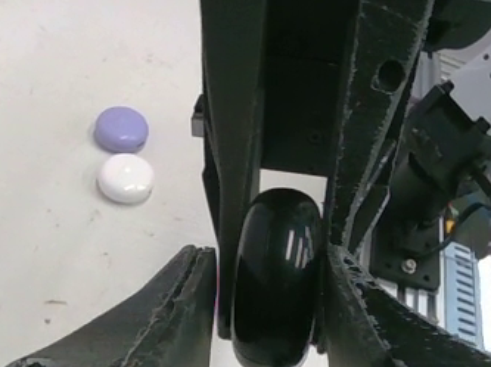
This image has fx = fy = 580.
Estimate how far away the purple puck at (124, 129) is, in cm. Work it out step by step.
True size: about 4.8 cm
Edges: (95, 129), (148, 129)
Apparent size = 148 - 95 = 53 px
Depth = focal length * true size / apparent size = 580 * 4.8 / 53 = 52.5 cm
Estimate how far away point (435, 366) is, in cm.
7.4
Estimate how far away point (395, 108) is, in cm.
17.2
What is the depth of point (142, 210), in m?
0.513
